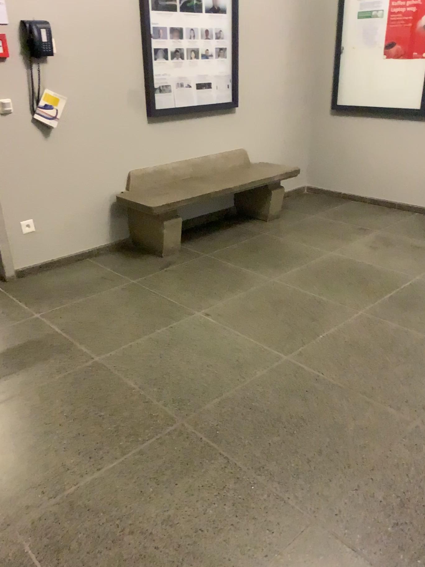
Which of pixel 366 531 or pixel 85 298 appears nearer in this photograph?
pixel 366 531

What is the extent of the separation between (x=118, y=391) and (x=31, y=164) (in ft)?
6.09

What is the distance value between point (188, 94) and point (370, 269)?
2052 mm

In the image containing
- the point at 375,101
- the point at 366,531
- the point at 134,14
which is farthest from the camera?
the point at 375,101

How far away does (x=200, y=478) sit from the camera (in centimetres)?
180

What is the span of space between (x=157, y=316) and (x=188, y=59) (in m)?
2.26

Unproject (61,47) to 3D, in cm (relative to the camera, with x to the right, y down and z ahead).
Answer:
(-100, -156, 327)

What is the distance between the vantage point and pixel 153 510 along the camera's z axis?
167 cm

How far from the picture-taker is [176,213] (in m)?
3.93

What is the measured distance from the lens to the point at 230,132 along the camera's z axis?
14.8ft

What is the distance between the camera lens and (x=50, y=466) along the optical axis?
1867mm

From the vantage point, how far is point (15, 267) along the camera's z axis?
3.47 metres

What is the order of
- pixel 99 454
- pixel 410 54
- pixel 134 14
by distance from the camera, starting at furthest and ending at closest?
pixel 410 54, pixel 134 14, pixel 99 454

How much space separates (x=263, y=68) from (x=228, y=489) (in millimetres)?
3902

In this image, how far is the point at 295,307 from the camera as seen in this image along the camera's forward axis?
3.02 metres

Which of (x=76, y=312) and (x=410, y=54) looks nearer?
(x=76, y=312)

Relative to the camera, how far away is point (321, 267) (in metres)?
3.58

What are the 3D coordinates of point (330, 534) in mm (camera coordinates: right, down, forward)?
(374, 791, 1586)

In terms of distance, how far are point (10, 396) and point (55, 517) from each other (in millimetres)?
767

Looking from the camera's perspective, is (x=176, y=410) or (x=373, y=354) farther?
(x=373, y=354)

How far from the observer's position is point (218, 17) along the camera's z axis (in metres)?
4.07

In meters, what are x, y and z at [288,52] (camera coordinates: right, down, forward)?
(0.72, -2.18, 4.65)

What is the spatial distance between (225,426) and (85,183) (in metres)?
2.33
